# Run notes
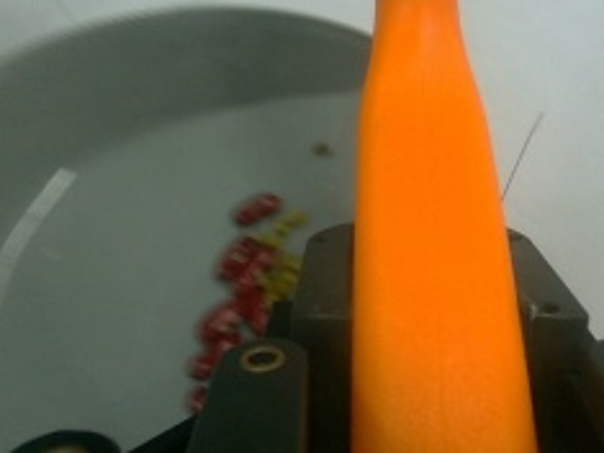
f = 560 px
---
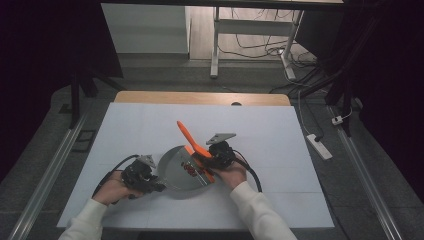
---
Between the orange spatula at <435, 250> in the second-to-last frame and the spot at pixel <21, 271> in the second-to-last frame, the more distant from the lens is the spot at pixel <21, 271> in the second-to-last frame.
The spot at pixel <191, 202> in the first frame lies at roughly 0.183 meters from the camera.
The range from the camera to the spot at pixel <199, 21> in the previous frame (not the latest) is 0.190 meters.
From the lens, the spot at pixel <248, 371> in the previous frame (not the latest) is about 0.070 meters away.
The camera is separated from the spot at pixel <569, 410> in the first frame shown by 0.071 meters.
